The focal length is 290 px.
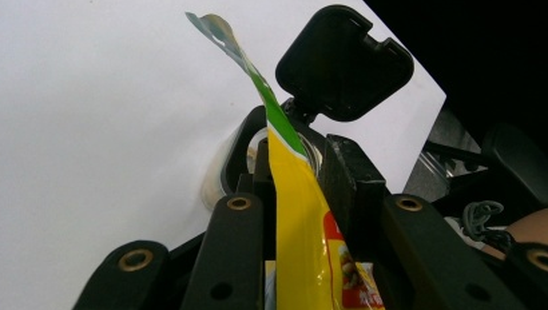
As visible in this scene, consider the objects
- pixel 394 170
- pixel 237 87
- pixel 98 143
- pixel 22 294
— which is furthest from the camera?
pixel 394 170

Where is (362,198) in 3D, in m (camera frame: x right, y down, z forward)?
(0.024, 0.012, 0.078)

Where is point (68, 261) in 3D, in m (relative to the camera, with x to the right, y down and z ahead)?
(-0.145, 0.075, 0.204)

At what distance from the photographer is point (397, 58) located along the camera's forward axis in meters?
0.17

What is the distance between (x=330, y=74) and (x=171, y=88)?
154mm

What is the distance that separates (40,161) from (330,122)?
27.6 centimetres

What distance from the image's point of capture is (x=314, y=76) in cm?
19.9

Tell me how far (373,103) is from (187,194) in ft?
0.55

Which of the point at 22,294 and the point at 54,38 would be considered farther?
the point at 54,38

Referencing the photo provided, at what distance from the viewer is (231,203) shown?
0.249ft

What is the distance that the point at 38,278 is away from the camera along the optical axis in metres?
0.20

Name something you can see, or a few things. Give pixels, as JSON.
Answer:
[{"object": "small clear jar", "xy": [226, 161]}]

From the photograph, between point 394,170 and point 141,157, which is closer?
point 141,157

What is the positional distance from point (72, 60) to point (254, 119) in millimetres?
166

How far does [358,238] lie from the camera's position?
3.20 inches

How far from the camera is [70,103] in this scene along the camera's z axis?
232 mm

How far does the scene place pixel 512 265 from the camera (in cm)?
6.2

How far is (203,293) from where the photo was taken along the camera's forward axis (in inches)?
1.96
